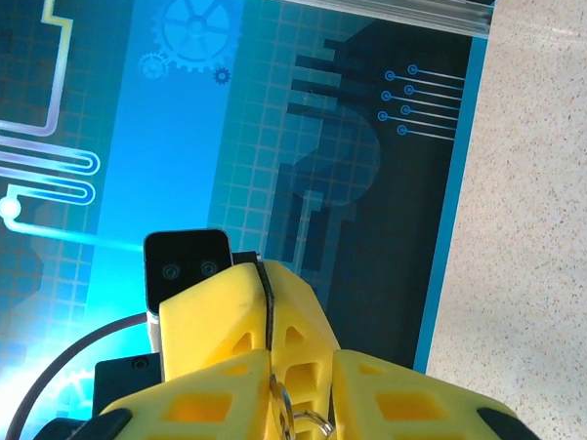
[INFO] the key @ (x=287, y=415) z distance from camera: 0.099 metres
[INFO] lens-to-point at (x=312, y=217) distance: 0.684 metres
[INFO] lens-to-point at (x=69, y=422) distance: 0.204 metres
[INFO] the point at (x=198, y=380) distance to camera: 0.074 metres
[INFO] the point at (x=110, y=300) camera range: 0.676 metres
